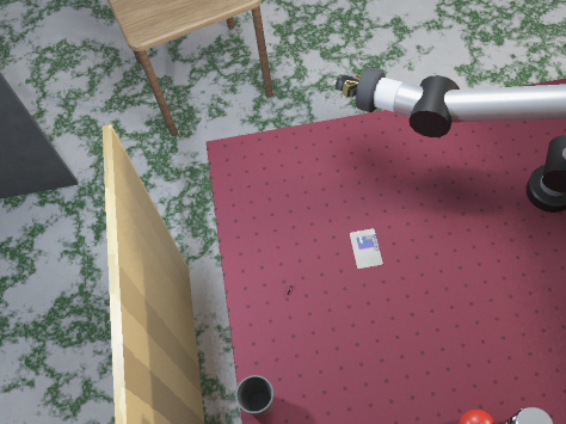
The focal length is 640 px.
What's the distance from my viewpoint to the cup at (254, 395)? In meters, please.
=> 1.20
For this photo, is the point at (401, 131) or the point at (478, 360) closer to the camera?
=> point at (478, 360)
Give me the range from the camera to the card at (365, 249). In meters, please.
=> 1.34
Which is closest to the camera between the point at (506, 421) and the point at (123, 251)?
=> point at (506, 421)
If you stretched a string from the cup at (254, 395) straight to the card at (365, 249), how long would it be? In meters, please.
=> 0.38
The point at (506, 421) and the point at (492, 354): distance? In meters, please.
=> 0.13
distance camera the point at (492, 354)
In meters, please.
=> 1.21
